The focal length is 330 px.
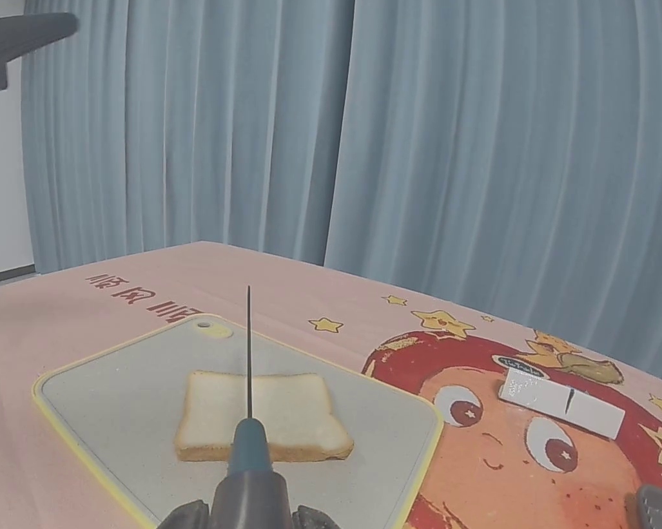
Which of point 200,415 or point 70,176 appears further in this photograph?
point 70,176

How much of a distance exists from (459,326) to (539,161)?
65.6cm

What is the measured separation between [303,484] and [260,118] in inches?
48.73

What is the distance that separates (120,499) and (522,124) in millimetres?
1058

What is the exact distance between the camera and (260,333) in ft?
1.023

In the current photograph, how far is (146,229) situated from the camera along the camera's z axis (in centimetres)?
156.5

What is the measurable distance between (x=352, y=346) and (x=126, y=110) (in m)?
1.813

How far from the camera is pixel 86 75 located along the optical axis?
1602mm

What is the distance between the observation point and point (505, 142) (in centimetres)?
86.4

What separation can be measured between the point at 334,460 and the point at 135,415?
12.8 centimetres

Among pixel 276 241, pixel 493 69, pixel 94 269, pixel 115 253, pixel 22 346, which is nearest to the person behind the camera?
pixel 22 346

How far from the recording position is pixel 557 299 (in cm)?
85.3

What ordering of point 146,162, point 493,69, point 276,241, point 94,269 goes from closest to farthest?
point 94,269
point 493,69
point 276,241
point 146,162

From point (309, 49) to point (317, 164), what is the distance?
15.15 inches

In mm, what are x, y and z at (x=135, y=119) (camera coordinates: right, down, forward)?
(-931, -777, 1473)

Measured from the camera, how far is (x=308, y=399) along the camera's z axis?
0.683 ft

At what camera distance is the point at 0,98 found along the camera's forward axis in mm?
1955

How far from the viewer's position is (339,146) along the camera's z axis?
106.9cm

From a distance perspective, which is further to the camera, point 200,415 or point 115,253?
point 115,253

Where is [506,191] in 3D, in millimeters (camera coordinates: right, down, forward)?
(467, -205, 882)

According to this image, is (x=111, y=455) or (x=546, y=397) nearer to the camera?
(x=111, y=455)

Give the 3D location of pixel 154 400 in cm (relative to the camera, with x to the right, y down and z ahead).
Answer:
(-11.6, 8.8, 18.8)

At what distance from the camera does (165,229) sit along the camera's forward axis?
1.494 metres
